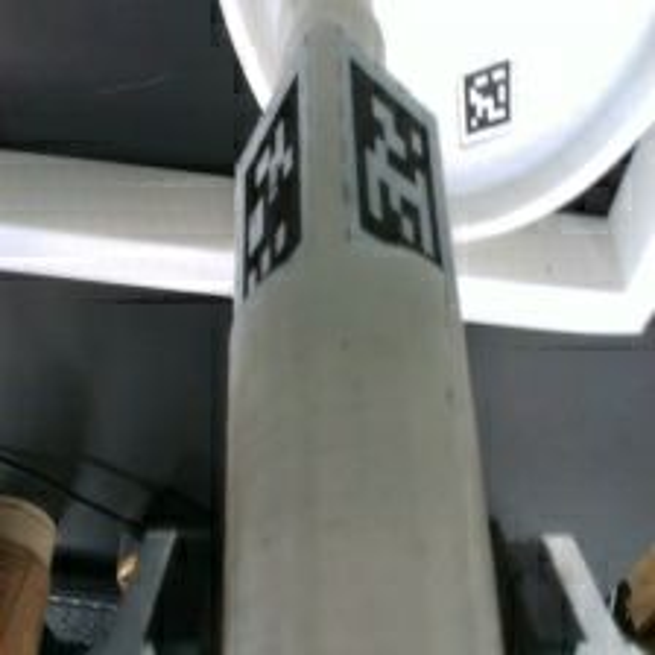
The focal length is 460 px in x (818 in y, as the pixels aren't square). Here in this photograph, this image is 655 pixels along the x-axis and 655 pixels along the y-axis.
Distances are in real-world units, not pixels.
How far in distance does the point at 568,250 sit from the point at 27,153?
0.936 ft

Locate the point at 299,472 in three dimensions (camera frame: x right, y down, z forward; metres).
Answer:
(-0.005, 0.013, 0.071)

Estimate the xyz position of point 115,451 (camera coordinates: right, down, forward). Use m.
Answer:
(-0.184, 0.062, 0.393)

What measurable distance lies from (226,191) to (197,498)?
238 millimetres

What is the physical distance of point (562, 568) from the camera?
8.2 centimetres

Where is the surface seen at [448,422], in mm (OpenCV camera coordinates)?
(20, 9, 77)

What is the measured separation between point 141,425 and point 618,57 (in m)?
0.344

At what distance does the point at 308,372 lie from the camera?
7.4 centimetres

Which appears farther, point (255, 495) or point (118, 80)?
point (118, 80)

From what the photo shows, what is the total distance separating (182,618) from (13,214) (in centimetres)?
21.2

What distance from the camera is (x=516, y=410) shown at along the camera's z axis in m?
0.335

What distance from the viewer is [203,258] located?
235 millimetres

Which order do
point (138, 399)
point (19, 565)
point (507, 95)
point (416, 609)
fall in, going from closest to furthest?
1. point (416, 609)
2. point (507, 95)
3. point (138, 399)
4. point (19, 565)

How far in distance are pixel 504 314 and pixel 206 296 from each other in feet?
0.586

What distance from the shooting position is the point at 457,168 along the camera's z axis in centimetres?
23.3

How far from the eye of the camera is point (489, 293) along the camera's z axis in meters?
0.234

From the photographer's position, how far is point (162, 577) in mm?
82

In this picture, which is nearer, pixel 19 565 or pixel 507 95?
pixel 507 95

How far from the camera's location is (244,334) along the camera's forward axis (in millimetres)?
84

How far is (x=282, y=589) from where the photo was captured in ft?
0.223

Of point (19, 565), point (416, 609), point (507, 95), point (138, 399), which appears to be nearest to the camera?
point (416, 609)

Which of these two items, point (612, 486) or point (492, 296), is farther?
point (612, 486)

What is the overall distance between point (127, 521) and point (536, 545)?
1.444ft
